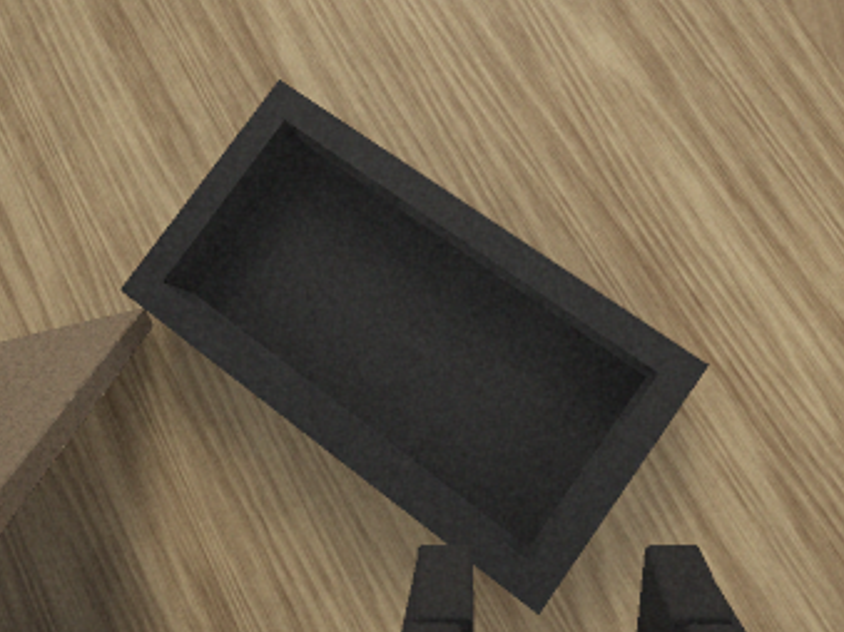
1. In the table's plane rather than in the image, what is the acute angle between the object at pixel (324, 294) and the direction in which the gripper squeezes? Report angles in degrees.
36 degrees
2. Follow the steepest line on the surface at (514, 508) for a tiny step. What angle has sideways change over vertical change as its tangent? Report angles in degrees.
90 degrees
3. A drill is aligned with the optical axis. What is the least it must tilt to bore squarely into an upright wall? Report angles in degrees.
79 degrees
